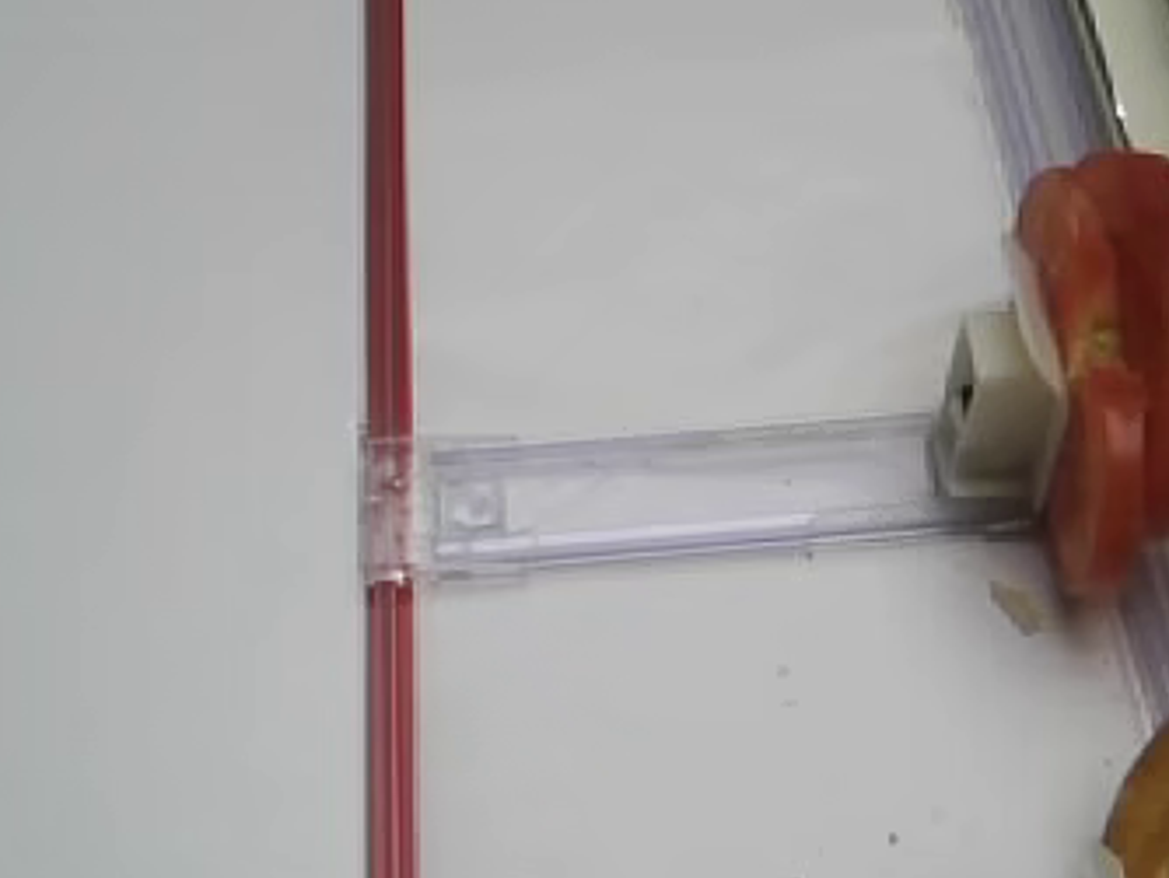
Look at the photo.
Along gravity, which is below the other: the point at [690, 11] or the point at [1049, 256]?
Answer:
the point at [690, 11]
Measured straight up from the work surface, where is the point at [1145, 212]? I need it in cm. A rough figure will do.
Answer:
about 6 cm
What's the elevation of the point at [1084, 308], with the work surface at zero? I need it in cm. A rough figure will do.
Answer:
about 6 cm
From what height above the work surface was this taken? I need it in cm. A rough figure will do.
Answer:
about 32 cm
